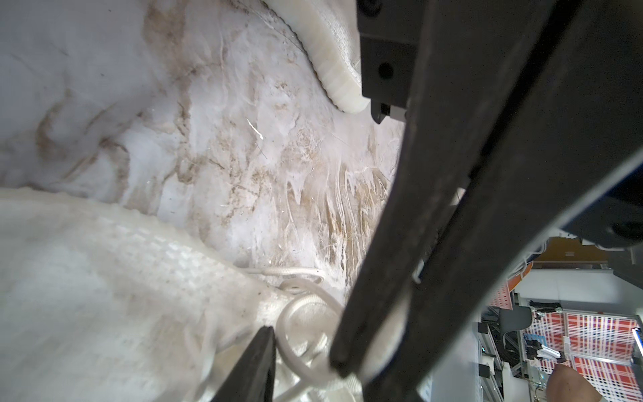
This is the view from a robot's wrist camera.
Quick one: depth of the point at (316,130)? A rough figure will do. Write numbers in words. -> two hundred thirty-five millimetres
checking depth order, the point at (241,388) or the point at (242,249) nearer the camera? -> the point at (241,388)
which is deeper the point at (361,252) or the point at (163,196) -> the point at (361,252)
